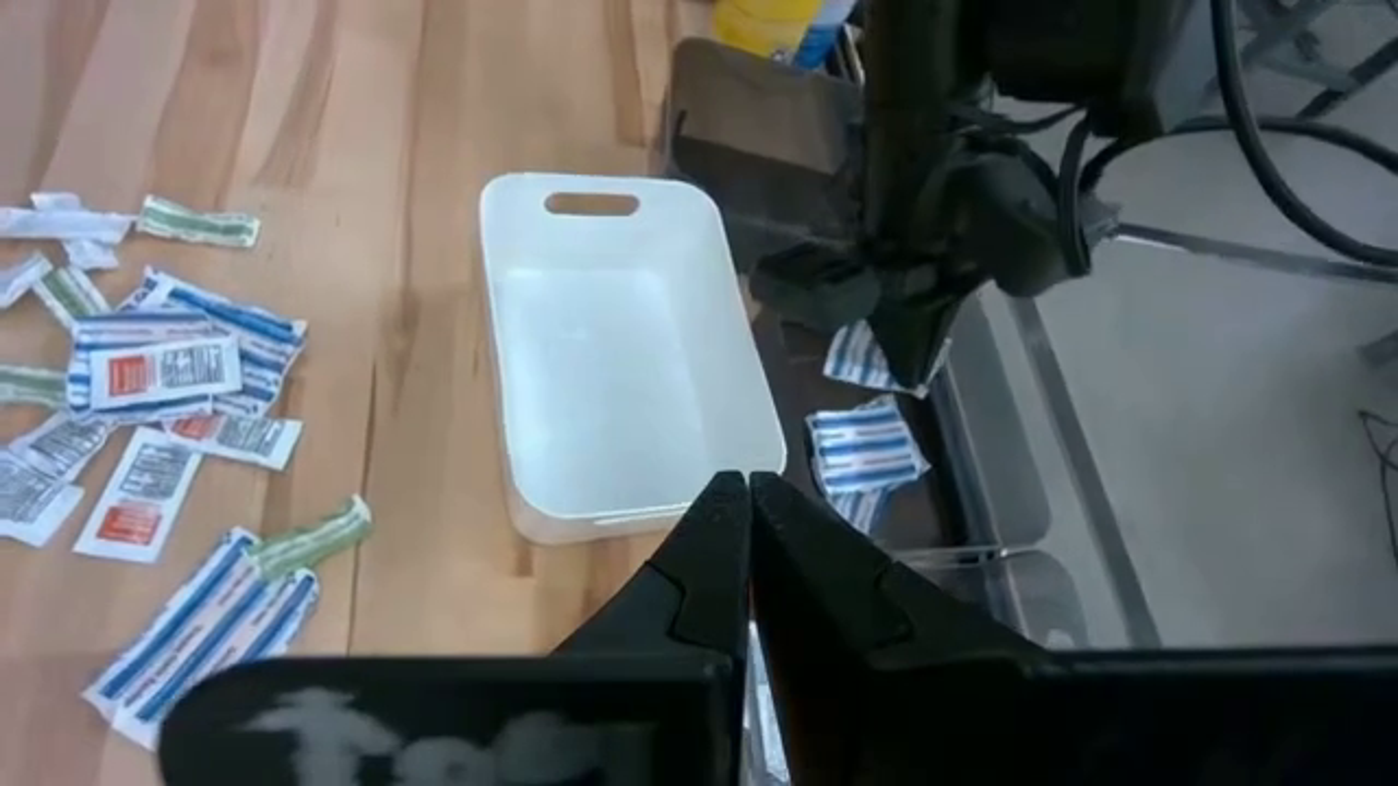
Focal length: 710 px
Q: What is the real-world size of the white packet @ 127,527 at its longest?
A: approximately 2.2 in
